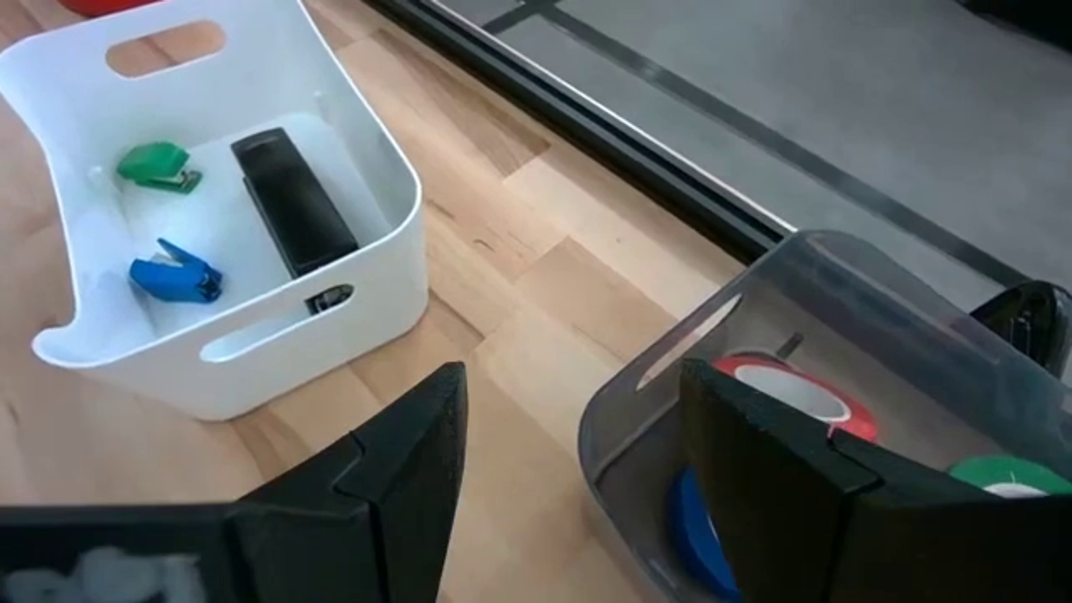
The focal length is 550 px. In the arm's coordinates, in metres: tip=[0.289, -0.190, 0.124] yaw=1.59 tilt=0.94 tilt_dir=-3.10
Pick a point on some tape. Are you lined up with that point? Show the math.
Tape: pixel (791, 386)
Where the gripper would land if it went straight down: (566, 528)
Gap right in the picture ≈ 0.089 m
Gap up in the picture ≈ 0.044 m
Picture right, in the arm's axes = (cos(yaw), sin(yaw)) = (cos(1.59), sin(1.59)) = (-0.019, 1.000)
Picture up, in the arm's axes = (-sin(yaw), cos(yaw)) = (-1.000, -0.019)
Move = gap right · picture right + gap up · picture up = 0.089 · (-0.019, 1.000) + 0.044 · (-1.000, -0.019) = (-0.046, 0.088) m
New position = tip + move = (0.289, -0.190) + (-0.046, 0.088) = (0.243, -0.102) m
Length of the move = √((-0.046)² + 0.088²) = 0.099 m
Lined up (within 0.02 m)? 0.099 ≥ 0.02, so no
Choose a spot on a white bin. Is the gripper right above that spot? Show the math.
White bin: pixel (225, 106)
Where the gripper would land if it went straight down: (566, 528)
Gap right in the picture ≈ -0.193 m
Gap up in the picture ≈ 0.226 m
Picture right, in the arm's axes = (cos(yaw), sin(yaw)) = (cos(1.59), sin(1.59)) = (-0.019, 1.000)
Picture up, in the arm's axes = (-sin(yaw), cos(yaw)) = (-1.000, -0.019)
Move = gap right · picture right + gap up · picture up = -0.193 · (-0.019, 1.000) + 0.226 · (-1.000, -0.019) = (-0.222, -0.197) m
New position = tip + move = (0.289, -0.190) + (-0.222, -0.197) = (0.067, -0.387) m
Length of the move = √((-0.222)² + (-0.197)²) = 0.297 m
Lined up (within 0.02 m)? 0.297 ≥ 0.02, so no
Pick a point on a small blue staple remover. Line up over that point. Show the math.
Small blue staple remover: pixel (176, 277)
Where the gripper would land if it went straight down: (566, 528)
Gap right in the picture ≈ -0.183 m
Gap up in the picture ≈ 0.108 m
Picture right, in the arm's axes = (cos(yaw), sin(yaw)) = (cos(1.59), sin(1.59)) = (-0.019, 1.000)
Picture up, in the arm's axes = (-sin(yaw), cos(yaw)) = (-1.000, -0.019)
Move = gap right · picture right + gap up · picture up = -0.183 · (-0.019, 1.000) + 0.108 · (-1.000, -0.019) = (-0.105, -0.185) m
New position = tip + move = (0.289, -0.190) + (-0.105, -0.185) = (0.184, -0.375) m
Length of the move = √((-0.105)² + (-0.185)²) = 0.213 m
Lined up before moving (within 0.02 m)? 0.213 ≥ 0.02, so no
